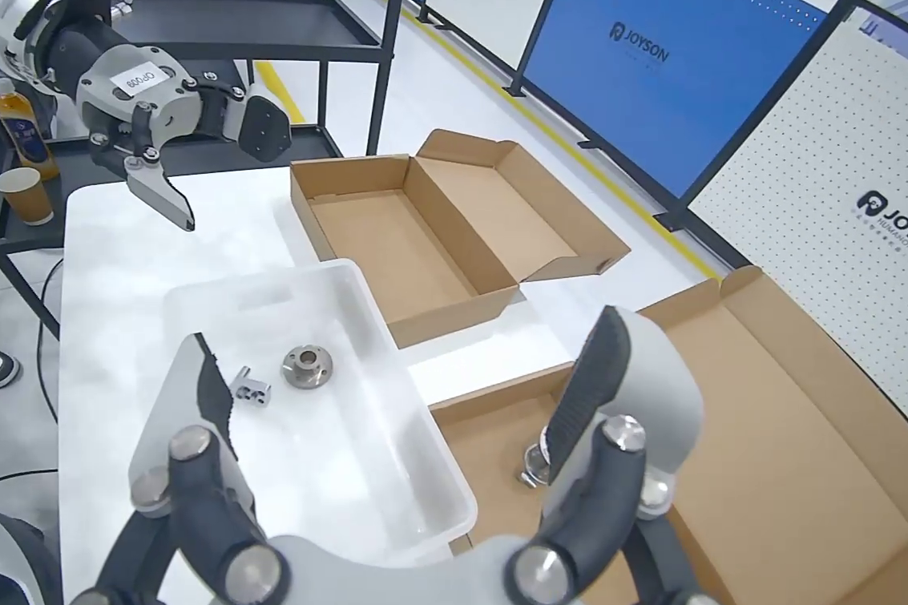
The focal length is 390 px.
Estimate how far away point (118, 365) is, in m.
0.39
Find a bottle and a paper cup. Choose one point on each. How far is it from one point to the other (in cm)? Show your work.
Bottle: at (23, 135), depth ≈ 74.0 cm
Paper cup: at (30, 196), depth ≈ 69.5 cm
Offset across the image ≈ 16.1 cm
Depth offset = 74.0 - 69.5 = 4.5 cm
Distance = sqrt(offset across the image^2 + depth offset^2) = sqrt(16.1^2 + 4.5^2) = 16.7 cm
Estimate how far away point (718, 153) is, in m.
1.62
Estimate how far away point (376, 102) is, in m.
0.80
